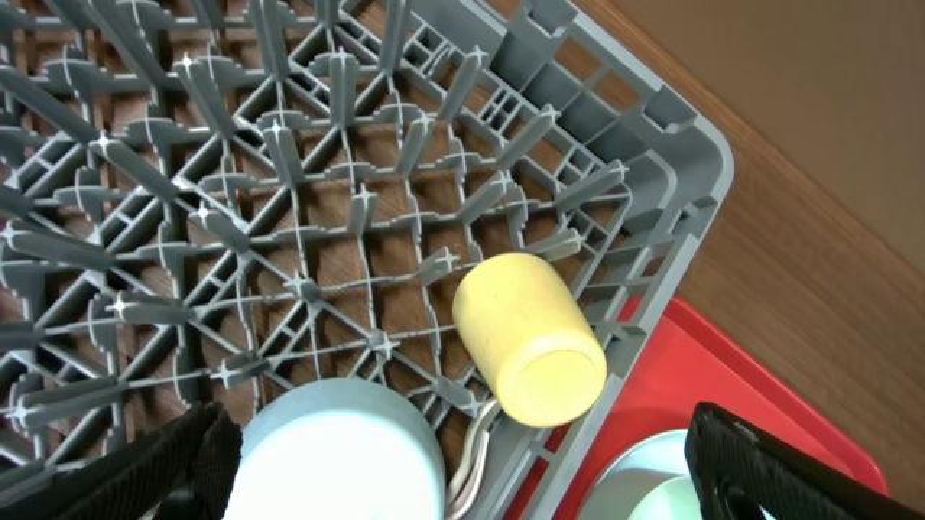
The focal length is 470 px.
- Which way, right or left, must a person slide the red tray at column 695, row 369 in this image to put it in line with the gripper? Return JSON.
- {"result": "left"}
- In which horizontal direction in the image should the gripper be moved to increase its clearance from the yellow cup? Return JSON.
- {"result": "left"}
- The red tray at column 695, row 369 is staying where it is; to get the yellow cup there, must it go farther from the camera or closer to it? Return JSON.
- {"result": "farther"}
